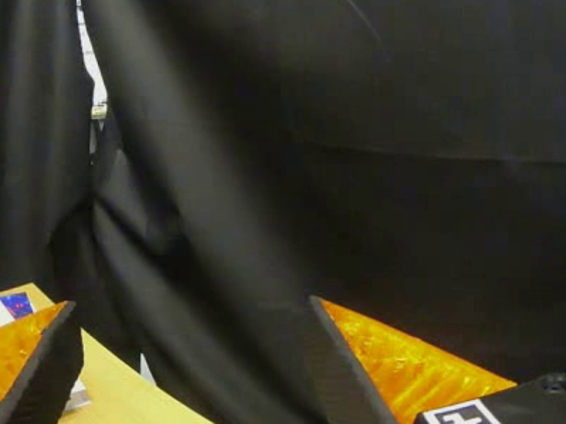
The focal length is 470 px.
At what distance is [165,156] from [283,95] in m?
0.291

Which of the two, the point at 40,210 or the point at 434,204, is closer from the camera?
the point at 434,204

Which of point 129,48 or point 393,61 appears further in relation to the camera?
point 129,48

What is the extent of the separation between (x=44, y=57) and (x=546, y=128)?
0.963 m

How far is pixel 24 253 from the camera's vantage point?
0.905m

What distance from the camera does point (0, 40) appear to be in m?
0.746

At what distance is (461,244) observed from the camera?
610 millimetres

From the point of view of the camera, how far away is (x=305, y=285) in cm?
78.4

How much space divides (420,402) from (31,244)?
1.013m

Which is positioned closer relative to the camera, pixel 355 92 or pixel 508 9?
pixel 508 9

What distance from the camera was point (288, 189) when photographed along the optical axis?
2.356 ft

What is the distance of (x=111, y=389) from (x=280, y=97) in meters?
0.560

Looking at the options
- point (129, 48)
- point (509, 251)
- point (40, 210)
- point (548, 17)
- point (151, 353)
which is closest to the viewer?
point (548, 17)

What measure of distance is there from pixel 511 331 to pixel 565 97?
39.4 centimetres

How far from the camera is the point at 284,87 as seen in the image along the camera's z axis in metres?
0.630

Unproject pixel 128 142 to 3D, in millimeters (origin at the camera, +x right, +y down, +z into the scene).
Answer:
(-321, -159, 885)

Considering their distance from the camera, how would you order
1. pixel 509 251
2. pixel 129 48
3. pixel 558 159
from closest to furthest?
pixel 558 159 → pixel 509 251 → pixel 129 48

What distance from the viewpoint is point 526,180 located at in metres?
0.530

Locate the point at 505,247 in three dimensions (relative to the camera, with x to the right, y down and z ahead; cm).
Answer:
(31.3, 7.1, 58.2)

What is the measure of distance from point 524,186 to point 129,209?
0.774 metres

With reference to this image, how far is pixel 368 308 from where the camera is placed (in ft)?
2.424

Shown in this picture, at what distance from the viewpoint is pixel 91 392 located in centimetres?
59.0

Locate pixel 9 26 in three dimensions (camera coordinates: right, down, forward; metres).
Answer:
(-0.584, -0.436, 0.755)
